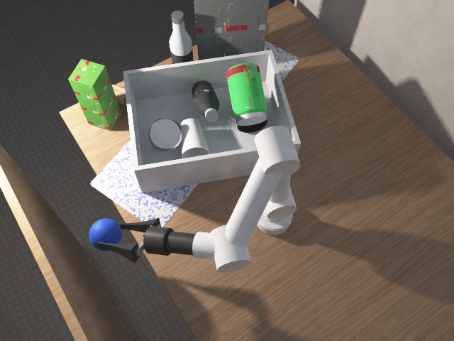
Between the point at column 369, row 32 and the can located at column 164, row 135, what's the distance? In metres, please. -> roughly 0.65 metres
The bottle located at column 206, row 100 is how far from the box located at column 95, row 94? In metres, please. -> roughly 0.27 metres
Check whether the distance from the camera to the bottle located at column 206, row 100 exceeds 0.81 metres. -> yes
how far the point at column 180, row 286 from the point at column 68, row 95
In metres, please. -> roughly 1.60 metres
